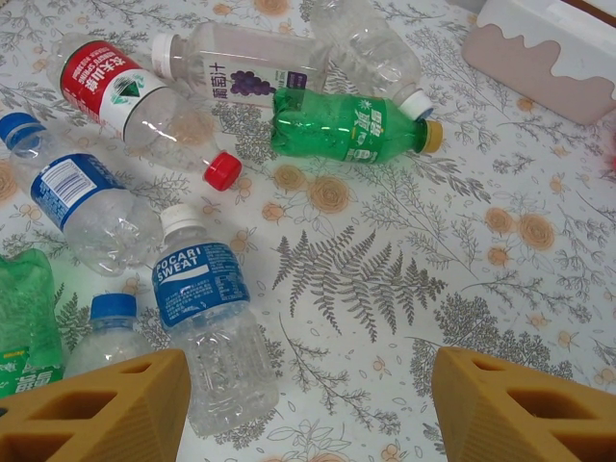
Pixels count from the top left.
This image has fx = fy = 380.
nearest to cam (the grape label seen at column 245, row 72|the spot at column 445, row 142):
The grape label seen at column 245, row 72
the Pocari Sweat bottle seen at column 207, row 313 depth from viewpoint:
9.9 inches
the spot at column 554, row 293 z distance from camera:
14.2 inches
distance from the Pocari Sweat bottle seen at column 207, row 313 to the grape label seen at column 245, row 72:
8.6 inches
